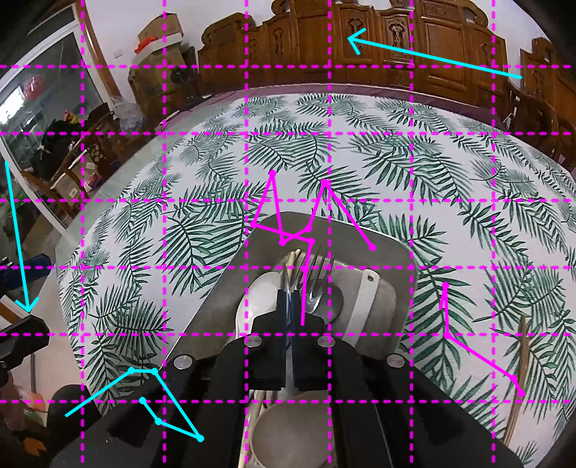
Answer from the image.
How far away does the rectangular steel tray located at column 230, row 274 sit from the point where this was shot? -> 0.159 m
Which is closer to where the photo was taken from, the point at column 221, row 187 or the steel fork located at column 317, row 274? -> the steel fork located at column 317, row 274
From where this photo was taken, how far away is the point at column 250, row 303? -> 0.168 m
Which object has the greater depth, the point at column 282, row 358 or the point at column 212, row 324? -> the point at column 212, row 324
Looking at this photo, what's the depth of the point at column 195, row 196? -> 0.318 m
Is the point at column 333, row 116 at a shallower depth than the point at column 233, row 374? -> no
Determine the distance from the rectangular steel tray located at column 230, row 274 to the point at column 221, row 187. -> 0.199 m
